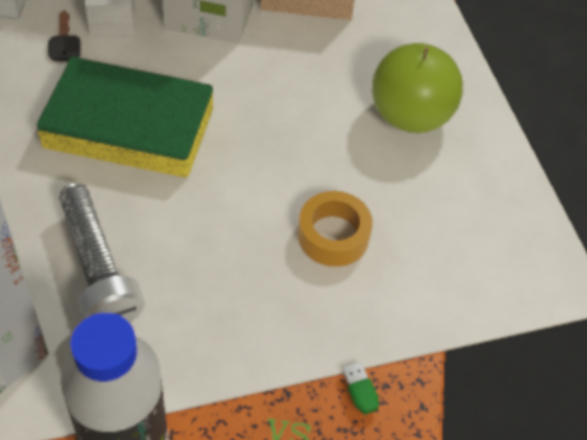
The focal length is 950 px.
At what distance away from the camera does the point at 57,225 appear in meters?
0.634

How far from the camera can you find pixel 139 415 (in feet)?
1.567

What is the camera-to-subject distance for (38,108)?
0.691 meters

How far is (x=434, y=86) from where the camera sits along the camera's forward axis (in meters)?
0.651

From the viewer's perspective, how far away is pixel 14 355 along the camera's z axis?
55.0 centimetres
